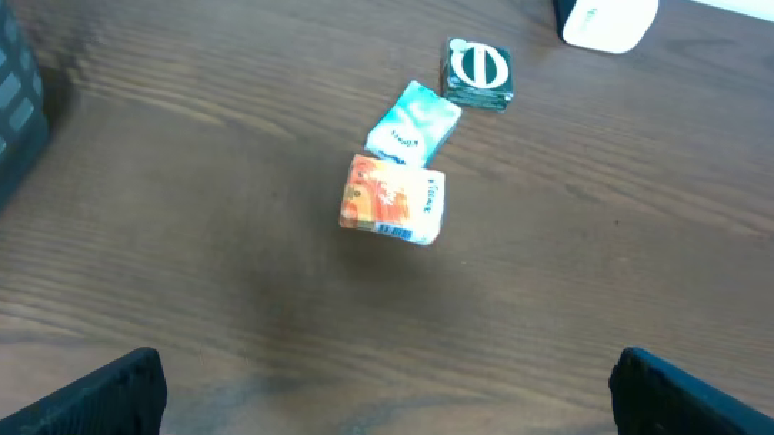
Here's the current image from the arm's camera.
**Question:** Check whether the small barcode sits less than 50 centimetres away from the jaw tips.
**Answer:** yes

